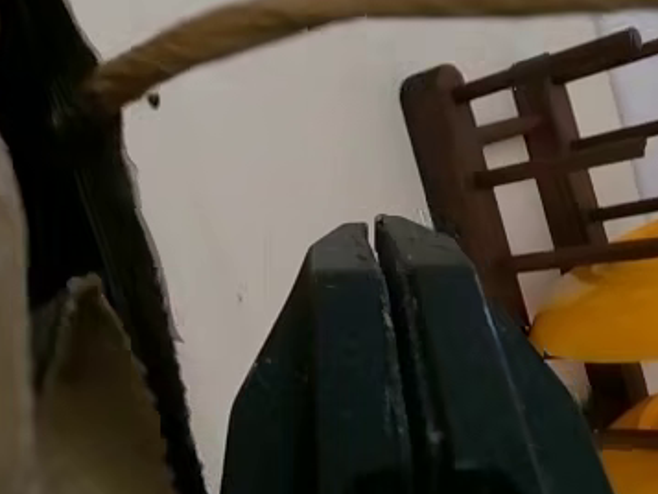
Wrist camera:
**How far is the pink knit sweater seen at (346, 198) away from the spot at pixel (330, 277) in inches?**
not found

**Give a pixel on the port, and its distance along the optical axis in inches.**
no port visible

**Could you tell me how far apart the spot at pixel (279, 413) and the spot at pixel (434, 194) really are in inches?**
10.1

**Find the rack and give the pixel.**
(531, 196)

